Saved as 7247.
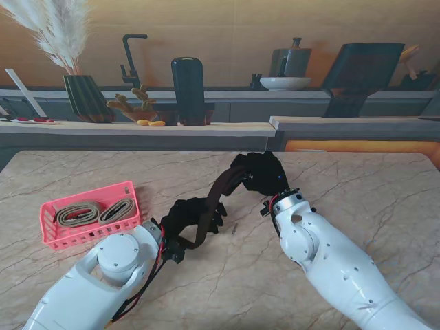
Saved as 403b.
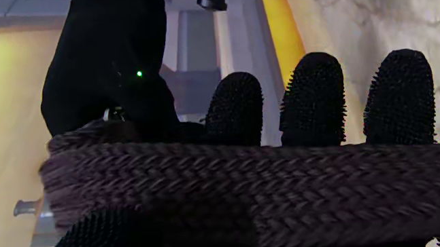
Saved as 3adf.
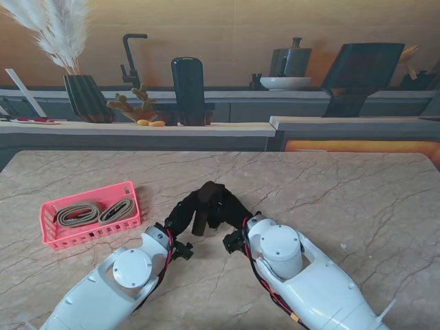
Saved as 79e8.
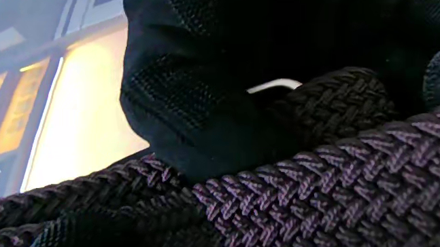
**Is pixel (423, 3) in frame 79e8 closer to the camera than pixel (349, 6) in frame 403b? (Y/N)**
Y

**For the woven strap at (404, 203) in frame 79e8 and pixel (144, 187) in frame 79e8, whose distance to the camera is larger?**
pixel (144, 187) in frame 79e8

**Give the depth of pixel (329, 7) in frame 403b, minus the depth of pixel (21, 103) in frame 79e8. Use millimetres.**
-284 mm

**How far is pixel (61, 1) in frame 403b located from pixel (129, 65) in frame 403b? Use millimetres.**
760 mm

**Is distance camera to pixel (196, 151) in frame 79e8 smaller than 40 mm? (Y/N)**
N

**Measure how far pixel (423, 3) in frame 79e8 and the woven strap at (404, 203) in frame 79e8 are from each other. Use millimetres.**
92 mm

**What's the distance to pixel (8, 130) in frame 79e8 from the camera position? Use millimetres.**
759 mm

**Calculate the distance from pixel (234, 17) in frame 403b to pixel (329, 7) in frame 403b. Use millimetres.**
323 mm

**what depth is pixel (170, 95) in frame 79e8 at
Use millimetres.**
92 mm

